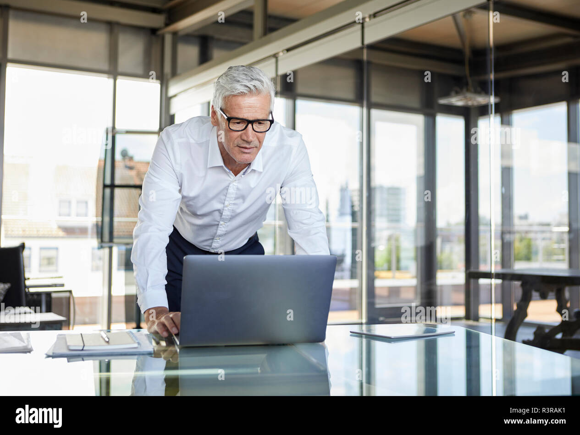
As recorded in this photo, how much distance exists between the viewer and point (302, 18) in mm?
4286

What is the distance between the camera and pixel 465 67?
3.47m

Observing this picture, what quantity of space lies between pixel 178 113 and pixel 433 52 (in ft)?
10.8

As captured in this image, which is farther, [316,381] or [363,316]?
[363,316]

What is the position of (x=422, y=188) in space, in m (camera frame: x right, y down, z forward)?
(0.84, -0.18, 3.70)

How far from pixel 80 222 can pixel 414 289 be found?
3.58 m

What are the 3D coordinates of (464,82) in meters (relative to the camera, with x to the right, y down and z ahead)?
(1.04, -0.81, 3.48)

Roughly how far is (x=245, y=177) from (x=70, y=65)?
4379 mm

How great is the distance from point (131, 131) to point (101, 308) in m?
1.87

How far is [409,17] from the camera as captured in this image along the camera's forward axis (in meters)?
3.50

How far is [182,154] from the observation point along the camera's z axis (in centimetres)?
205

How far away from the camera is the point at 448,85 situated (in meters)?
3.59

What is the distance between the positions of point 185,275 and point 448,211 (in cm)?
260

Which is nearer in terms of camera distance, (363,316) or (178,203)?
(178,203)

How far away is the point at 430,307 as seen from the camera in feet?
12.0

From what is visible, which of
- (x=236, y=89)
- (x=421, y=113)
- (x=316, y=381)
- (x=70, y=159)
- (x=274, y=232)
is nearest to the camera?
(x=316, y=381)

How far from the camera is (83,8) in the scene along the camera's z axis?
5784mm

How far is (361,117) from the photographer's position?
397 cm

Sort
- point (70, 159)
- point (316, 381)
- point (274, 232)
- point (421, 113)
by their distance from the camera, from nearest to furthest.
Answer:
point (316, 381) → point (421, 113) → point (274, 232) → point (70, 159)

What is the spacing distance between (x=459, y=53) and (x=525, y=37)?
1.21 ft

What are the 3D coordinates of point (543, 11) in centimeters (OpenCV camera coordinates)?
(136, -110, 312)

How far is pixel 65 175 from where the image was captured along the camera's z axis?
5.74 m

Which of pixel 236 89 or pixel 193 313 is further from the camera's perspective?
pixel 236 89
